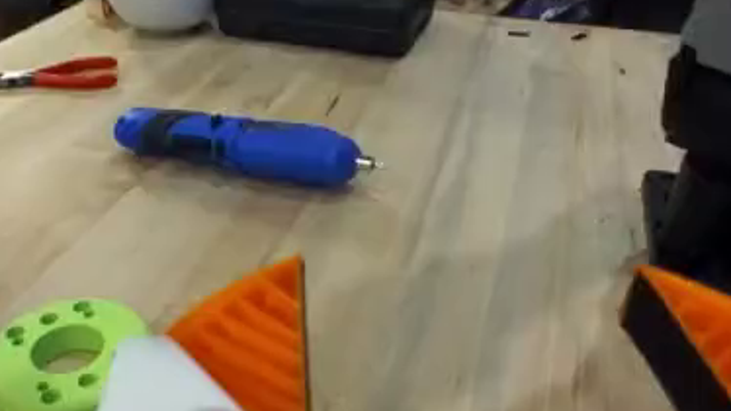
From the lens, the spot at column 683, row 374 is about seven inches away.
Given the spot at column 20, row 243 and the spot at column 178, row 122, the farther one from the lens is the spot at column 178, row 122.
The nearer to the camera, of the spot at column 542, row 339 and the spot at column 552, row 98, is the spot at column 542, row 339.
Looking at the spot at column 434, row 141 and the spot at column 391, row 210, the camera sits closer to the spot at column 391, row 210.
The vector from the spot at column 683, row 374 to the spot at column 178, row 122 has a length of eighteen inches.
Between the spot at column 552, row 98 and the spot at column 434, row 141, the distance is six inches.
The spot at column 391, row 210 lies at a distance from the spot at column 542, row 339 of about six inches.
